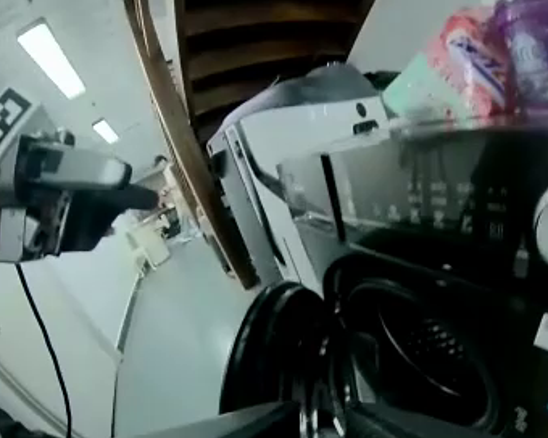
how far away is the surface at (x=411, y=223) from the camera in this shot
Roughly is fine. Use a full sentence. Looking through the camera, the surface at (x=411, y=223) is about 0.22 m away.
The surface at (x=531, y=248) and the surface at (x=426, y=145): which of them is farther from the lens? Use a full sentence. In terms of distance to the camera, between the surface at (x=531, y=248) and the surface at (x=426, y=145) the larger belongs to the surface at (x=426, y=145).
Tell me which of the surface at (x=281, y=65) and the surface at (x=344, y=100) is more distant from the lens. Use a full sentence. Of the surface at (x=281, y=65) and the surface at (x=344, y=100), the one farther from the camera is the surface at (x=281, y=65).
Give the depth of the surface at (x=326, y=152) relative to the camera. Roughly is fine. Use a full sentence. The distance from the camera to the surface at (x=326, y=152) is 0.32 m.
